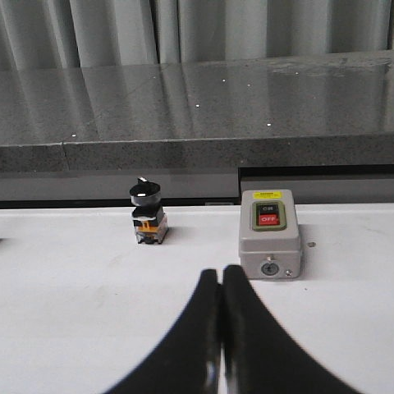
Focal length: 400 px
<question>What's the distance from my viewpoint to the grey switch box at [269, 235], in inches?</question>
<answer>14.8in</answer>
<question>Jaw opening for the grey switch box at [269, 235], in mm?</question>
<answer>57mm</answer>
